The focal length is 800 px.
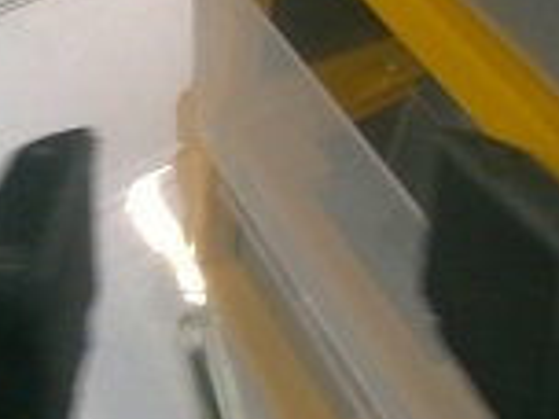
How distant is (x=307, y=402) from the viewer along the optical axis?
318 millimetres

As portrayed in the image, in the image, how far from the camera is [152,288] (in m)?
0.34

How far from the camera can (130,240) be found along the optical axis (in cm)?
34.7

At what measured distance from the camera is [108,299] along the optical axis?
1.089ft

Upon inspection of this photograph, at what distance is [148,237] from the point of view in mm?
349

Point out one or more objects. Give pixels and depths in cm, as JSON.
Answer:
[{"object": "open drawer", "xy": [145, 351], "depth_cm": 32.4}]

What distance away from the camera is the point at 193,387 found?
0.32 m

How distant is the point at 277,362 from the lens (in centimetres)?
32.5

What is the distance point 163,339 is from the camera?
327 mm
